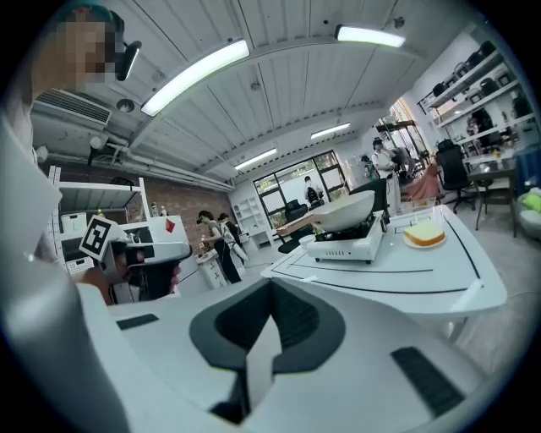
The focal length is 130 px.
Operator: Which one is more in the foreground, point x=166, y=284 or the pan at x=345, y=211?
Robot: point x=166, y=284
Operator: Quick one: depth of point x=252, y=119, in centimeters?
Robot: 212.5 centimeters
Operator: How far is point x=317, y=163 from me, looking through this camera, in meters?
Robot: 3.993 meters
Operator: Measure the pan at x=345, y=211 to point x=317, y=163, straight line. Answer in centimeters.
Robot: 423.8 centimeters
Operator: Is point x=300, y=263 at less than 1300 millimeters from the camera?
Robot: yes
